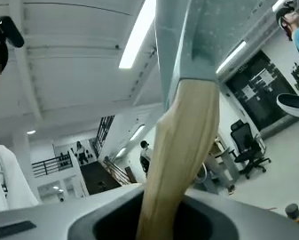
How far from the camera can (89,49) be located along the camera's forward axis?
166.2 cm

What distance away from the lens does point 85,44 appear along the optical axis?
5.176ft

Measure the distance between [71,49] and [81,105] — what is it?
130.9 cm

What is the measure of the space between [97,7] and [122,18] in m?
0.348

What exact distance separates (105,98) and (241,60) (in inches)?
164.74

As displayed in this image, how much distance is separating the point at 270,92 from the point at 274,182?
348.0 cm

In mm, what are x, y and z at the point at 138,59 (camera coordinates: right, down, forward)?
(-209, -1062, 2231)

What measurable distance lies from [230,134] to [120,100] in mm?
2685

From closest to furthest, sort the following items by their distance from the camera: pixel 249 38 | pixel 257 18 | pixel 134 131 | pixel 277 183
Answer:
pixel 277 183, pixel 257 18, pixel 249 38, pixel 134 131

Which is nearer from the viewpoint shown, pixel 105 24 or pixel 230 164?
pixel 105 24

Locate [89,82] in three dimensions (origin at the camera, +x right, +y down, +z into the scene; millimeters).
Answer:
(-1054, -654, 2203)

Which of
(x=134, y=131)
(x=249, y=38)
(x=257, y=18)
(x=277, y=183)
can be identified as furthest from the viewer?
(x=134, y=131)

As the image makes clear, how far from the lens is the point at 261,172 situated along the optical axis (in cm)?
190.5

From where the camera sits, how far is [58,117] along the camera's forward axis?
2308 mm

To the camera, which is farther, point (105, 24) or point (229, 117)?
point (229, 117)

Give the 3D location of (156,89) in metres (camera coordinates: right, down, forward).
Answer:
(0.175, -0.773, 3.325)

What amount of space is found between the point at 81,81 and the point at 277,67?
533.8cm

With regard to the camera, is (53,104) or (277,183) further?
(53,104)

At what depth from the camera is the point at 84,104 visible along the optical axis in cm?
263.2

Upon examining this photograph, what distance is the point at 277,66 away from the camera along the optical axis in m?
3.030

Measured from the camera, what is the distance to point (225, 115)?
126.42 inches

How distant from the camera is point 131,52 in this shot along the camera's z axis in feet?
4.936

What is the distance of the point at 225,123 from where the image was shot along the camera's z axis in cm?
300.3
